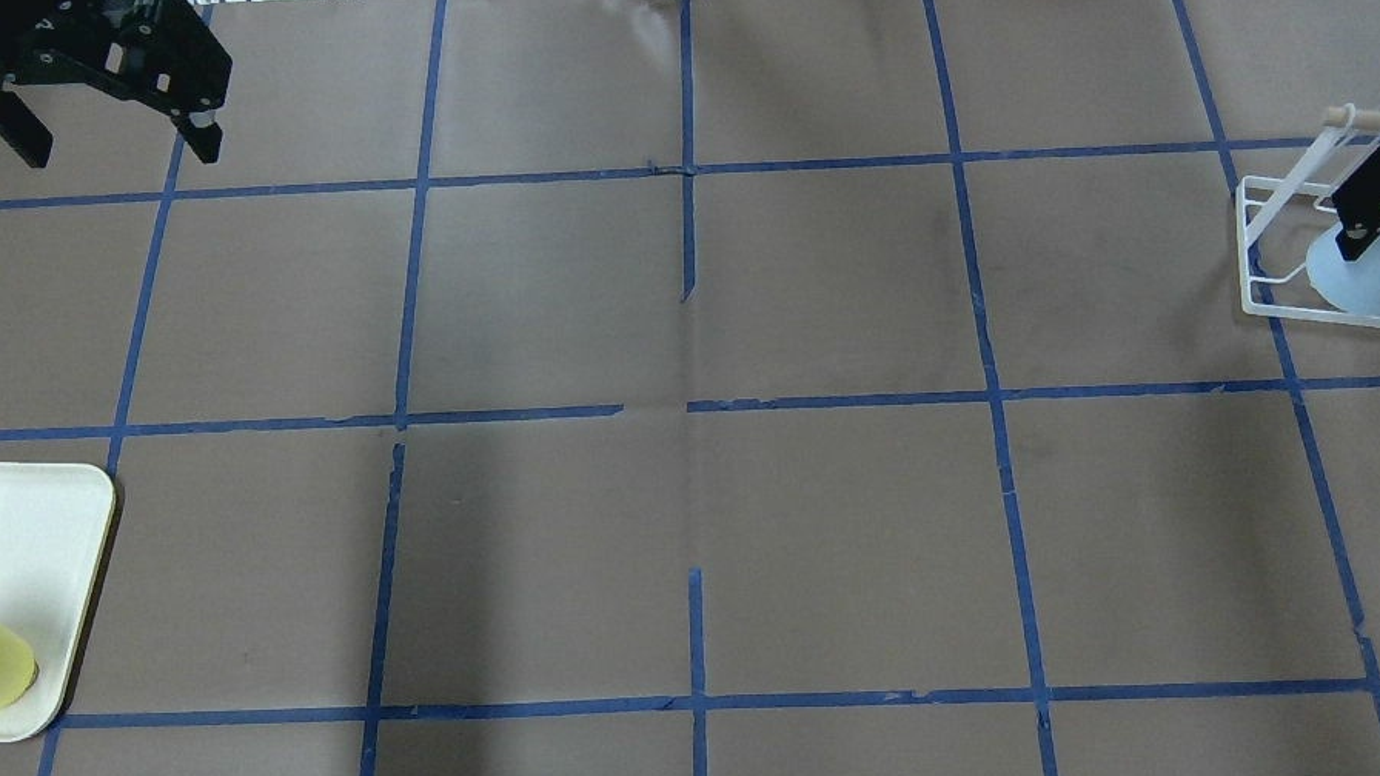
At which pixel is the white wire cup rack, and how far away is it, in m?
(1272, 214), 0.886 m
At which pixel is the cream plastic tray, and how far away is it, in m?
(20, 542), 0.864 m
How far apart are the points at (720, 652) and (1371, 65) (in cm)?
80.5
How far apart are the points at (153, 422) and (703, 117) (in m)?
0.554
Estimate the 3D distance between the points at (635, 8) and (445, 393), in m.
0.444
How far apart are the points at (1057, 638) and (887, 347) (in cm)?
26.7
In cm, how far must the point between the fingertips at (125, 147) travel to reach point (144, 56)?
7.5
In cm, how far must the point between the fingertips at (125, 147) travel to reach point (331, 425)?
36.6
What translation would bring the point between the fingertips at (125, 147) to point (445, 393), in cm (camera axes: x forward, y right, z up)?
34.1, 9.7, -11.9
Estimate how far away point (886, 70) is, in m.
1.022
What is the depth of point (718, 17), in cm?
105.2
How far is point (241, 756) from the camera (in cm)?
78.9
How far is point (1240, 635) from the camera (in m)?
0.784
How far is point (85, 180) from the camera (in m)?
1.021
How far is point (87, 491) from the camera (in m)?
0.879
